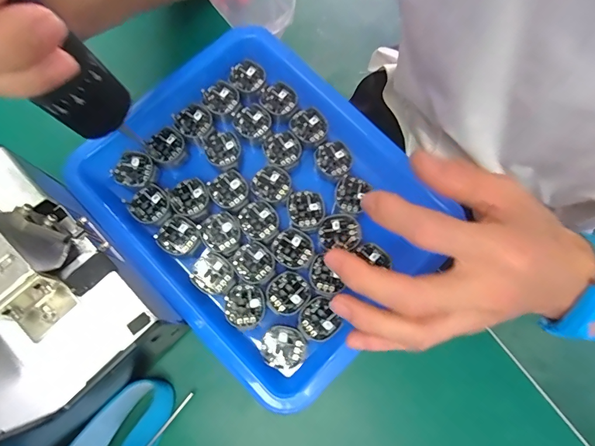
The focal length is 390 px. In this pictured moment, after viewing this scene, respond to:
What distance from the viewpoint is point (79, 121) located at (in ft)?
0.595

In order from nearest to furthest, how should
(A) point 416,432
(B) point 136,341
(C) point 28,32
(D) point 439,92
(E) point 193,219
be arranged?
(C) point 28,32 < (B) point 136,341 < (E) point 193,219 < (D) point 439,92 < (A) point 416,432

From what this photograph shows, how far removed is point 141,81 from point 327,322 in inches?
9.66

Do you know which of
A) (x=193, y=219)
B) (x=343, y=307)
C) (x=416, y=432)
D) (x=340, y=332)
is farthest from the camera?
(x=416, y=432)

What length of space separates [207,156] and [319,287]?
4.61 inches

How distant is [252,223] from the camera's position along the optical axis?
25.9 cm

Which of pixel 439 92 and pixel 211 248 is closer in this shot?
pixel 211 248

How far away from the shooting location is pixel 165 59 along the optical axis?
0.332 metres

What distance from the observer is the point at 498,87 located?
28.8cm

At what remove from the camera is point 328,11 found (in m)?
1.332

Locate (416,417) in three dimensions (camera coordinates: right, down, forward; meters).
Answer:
(0.184, 0.302, 0.604)

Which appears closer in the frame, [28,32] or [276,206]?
[28,32]

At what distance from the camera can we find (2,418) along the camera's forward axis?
0.511 ft

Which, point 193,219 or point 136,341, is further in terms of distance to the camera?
point 193,219

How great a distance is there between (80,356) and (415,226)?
16.6 centimetres

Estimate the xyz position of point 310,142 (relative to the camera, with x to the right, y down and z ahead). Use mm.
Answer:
(9, -57, 273)

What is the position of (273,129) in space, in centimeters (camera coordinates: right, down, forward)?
(-1.7, -6.5, 27.4)

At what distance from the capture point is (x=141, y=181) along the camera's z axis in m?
0.262

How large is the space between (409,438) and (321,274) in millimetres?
482

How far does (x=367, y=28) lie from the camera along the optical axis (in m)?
1.331

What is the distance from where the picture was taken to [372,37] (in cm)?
133.1

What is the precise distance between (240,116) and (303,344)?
0.527 ft

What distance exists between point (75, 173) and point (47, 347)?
0.392 feet
